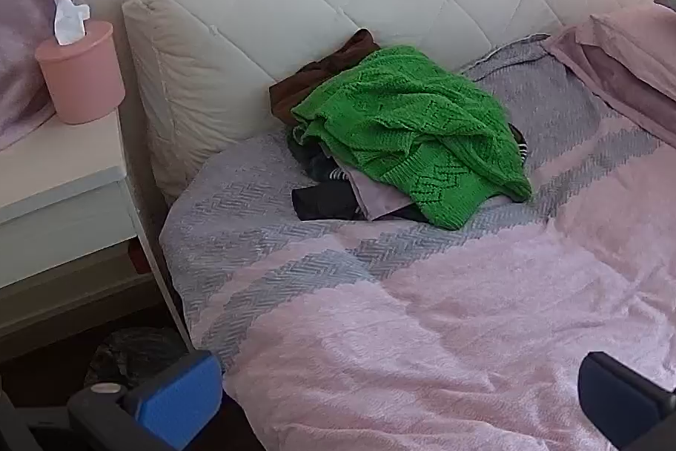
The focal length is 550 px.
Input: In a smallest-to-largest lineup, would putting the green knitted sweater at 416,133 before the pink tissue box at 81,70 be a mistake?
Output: yes
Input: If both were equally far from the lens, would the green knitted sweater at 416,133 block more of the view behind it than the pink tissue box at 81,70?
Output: yes
